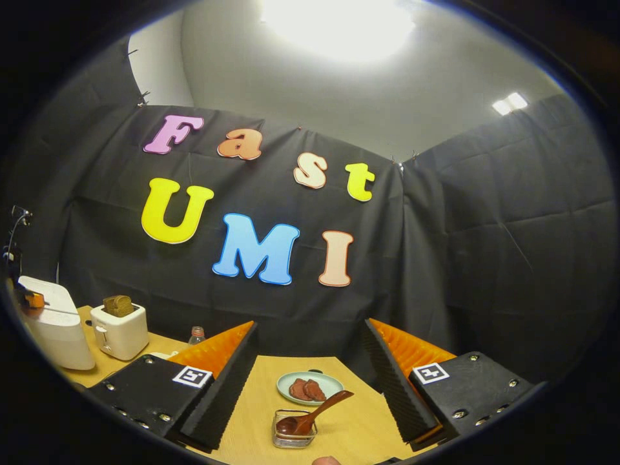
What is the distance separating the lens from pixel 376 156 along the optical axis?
147.9 cm

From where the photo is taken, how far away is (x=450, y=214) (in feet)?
3.05

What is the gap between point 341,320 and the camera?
96.1 cm

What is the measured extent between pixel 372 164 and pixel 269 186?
2.691 ft

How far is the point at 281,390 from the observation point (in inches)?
17.30

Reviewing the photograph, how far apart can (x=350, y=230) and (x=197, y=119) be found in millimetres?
1263

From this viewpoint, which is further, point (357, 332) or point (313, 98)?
point (313, 98)

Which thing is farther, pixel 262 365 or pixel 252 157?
pixel 252 157

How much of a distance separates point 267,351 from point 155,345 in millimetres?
525

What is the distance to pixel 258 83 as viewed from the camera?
2007mm

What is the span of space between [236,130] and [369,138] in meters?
1.86

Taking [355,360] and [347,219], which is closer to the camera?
[355,360]

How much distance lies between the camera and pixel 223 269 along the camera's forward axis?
0.87 meters

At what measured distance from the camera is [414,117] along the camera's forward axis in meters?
1.88

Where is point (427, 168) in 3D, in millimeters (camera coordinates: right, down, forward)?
(807, -497, 1203)

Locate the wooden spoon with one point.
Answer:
(314,413)

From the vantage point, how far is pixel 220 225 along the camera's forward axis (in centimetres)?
92.4

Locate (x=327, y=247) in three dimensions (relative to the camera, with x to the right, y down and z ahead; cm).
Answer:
(8.9, 8.5, 107.6)

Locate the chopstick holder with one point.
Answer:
(293, 443)
